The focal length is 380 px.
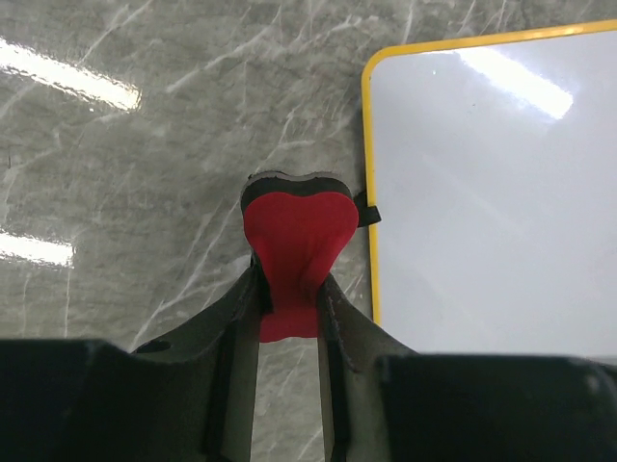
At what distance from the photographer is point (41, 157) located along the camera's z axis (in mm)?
219

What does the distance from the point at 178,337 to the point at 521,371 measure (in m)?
0.071

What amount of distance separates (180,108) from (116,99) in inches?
1.49

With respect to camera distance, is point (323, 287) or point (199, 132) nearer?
point (323, 287)

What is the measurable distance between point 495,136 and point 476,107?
0.081 feet

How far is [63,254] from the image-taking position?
235 millimetres

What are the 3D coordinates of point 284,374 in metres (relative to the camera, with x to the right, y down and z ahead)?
(-0.019, 0.125, 0.331)

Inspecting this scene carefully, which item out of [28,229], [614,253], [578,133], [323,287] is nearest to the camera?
[323,287]

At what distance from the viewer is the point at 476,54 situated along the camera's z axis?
0.237 m

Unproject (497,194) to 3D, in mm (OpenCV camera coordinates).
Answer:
(141, -29, 278)

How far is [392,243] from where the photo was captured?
1.024ft

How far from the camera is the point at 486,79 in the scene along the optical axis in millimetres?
243

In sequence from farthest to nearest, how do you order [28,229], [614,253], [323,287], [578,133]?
1. [614,253]
2. [578,133]
3. [28,229]
4. [323,287]

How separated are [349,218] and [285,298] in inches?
1.57

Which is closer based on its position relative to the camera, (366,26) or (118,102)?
(118,102)

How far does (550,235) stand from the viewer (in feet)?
0.931

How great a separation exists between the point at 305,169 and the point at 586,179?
200mm

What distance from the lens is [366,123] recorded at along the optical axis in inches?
10.64

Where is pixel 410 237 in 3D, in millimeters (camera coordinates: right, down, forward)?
(84, 3, 307)

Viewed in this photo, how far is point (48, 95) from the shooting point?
213 millimetres

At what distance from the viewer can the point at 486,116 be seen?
25.4 cm

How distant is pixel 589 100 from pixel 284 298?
9.44 inches

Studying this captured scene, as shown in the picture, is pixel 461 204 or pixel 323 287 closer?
pixel 323 287
